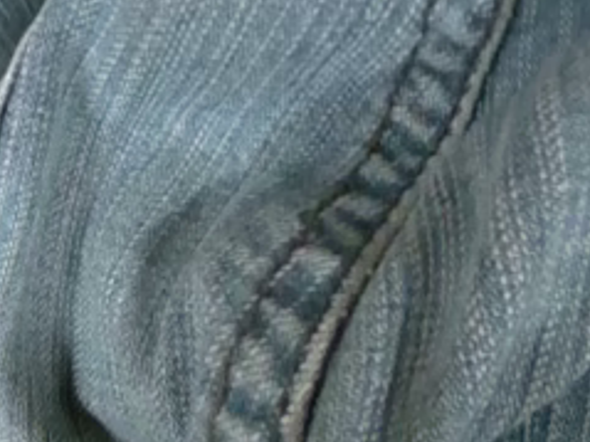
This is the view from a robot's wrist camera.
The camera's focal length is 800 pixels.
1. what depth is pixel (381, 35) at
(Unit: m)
approx. 0.101 metres
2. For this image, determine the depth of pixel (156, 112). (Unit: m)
approx. 0.102 metres
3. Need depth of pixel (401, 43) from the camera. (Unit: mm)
approx. 101 millimetres
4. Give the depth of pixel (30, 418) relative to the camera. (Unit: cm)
approx. 10.5 centimetres
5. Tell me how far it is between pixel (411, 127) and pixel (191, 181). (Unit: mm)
approx. 28 millimetres
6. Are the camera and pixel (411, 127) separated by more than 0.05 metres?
yes
